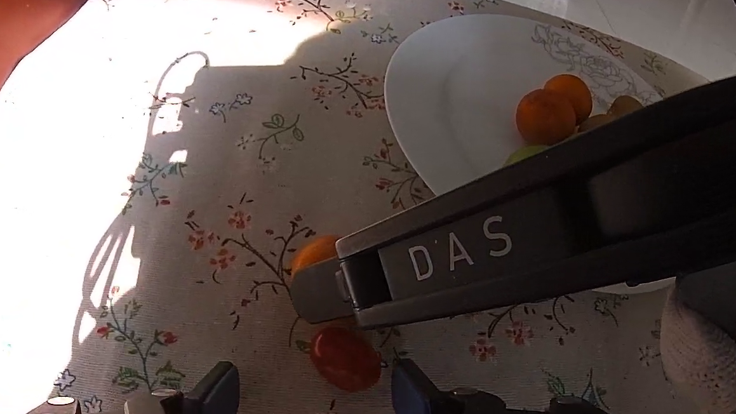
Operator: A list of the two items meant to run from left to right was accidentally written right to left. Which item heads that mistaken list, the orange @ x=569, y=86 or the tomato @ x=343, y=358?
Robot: the orange
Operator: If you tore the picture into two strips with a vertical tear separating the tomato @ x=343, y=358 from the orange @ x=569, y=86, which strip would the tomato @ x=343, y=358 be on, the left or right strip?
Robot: left
